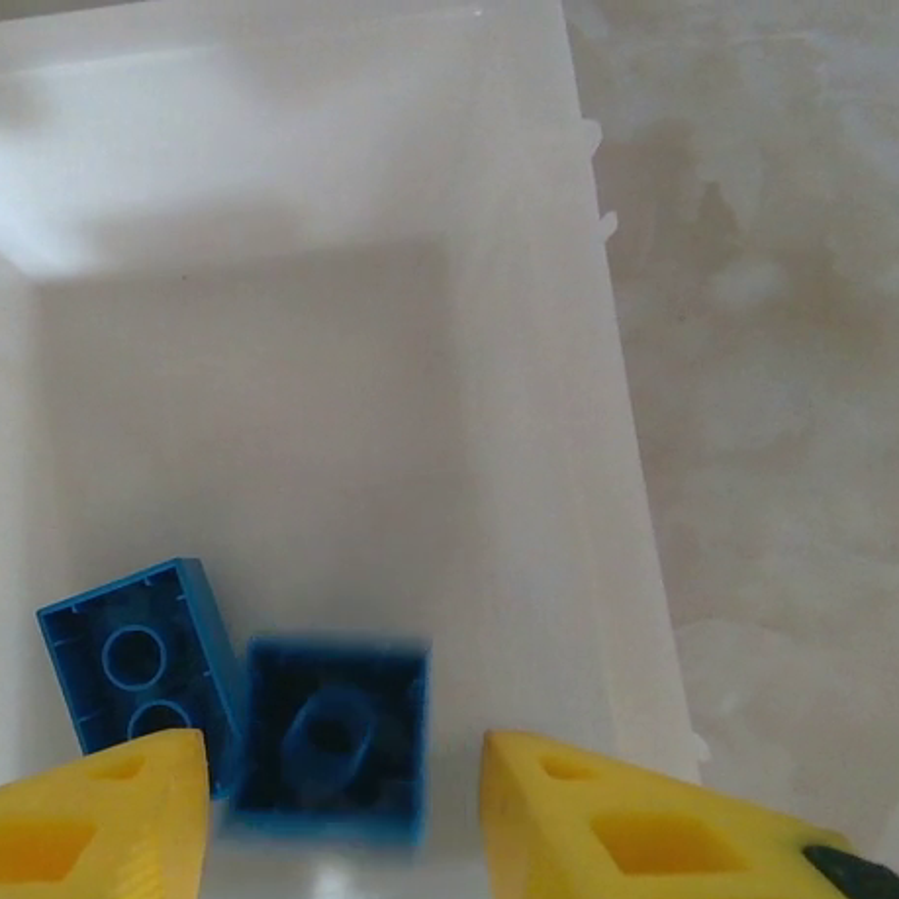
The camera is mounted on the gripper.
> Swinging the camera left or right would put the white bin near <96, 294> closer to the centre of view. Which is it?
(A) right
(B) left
B
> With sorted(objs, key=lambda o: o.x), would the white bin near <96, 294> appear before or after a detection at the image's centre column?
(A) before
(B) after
A
